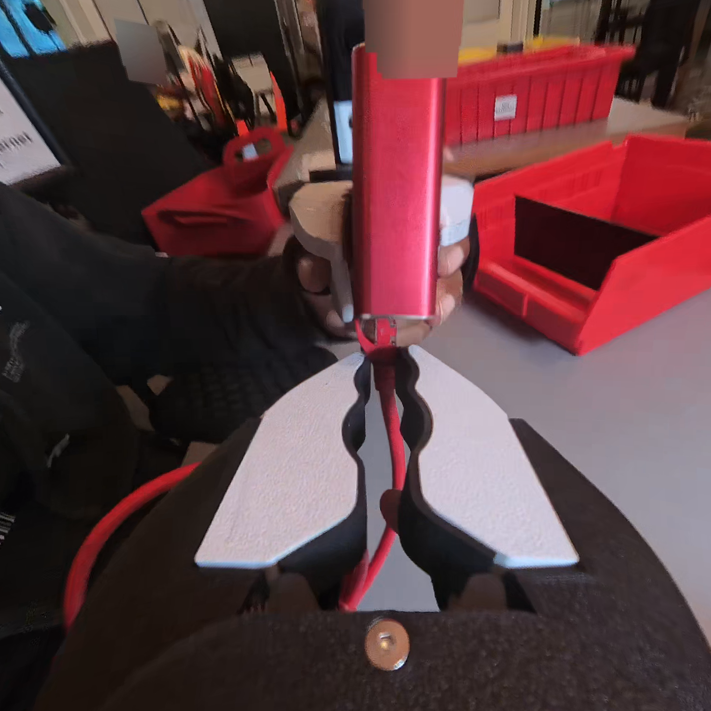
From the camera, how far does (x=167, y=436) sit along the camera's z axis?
36.6 centimetres

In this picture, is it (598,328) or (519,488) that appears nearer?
(519,488)

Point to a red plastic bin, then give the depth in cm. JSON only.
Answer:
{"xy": [667, 242], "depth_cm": 27.2}

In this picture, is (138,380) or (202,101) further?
(202,101)

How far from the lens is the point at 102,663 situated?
52 millimetres

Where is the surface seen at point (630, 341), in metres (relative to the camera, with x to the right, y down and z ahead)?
(0.261, -0.013, 0.334)

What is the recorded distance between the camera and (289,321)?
1.165ft

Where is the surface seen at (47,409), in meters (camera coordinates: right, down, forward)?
(-0.217, 0.040, 0.288)

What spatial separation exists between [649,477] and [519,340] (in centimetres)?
16.9

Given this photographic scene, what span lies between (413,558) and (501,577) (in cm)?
2.0

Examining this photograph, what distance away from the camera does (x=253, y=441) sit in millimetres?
89

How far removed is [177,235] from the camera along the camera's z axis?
82.9 cm

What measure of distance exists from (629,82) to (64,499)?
13.897ft

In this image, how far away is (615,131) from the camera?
65.6cm

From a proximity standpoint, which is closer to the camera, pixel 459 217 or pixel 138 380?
pixel 459 217

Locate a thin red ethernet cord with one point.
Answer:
(392, 421)

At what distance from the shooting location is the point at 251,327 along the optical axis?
377mm

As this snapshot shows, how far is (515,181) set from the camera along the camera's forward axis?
17.26 inches

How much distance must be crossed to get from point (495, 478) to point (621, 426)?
0.27 metres
